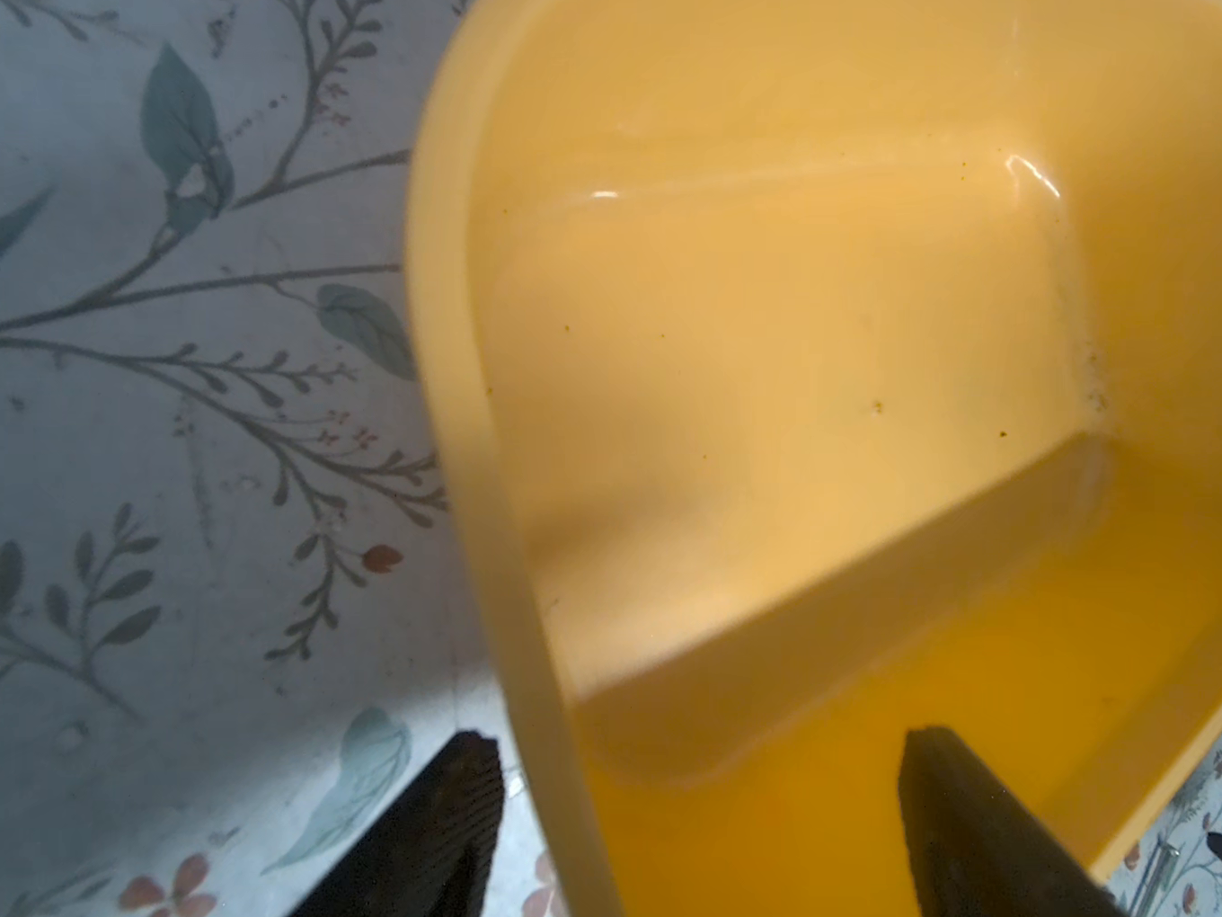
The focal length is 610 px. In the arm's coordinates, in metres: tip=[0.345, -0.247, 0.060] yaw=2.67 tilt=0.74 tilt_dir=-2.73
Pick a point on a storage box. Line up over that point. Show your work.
Storage box: pixel (813, 325)
Spot straight below the gripper: (599, 683)
Gap right in the picture ≈ 0.058 m
Gap up in the picture ≈ 0.079 m
Picture right, in the arm's axes = (cos(yaw), sin(yaw)) = (cos(2.67), sin(2.67)) = (-0.891, 0.454)
Picture up, in the arm's axes = (-sin(yaw), cos(yaw)) = (-0.454, -0.891)
Move = gap right × picture right + gap up × picture up = 0.058 × (-0.891, 0.454) + 0.079 × (-0.454, -0.891) = (-0.088, -0.044) m
New position = tip + move = (0.345, -0.247) + (-0.088, -0.044) = (0.257, -0.291) m
Length of the move = √((-0.088)² + (-0.044)²) = 0.098 m
Lined up before the move (within 0.02 m)? 0.098 ≥ 0.02, so no
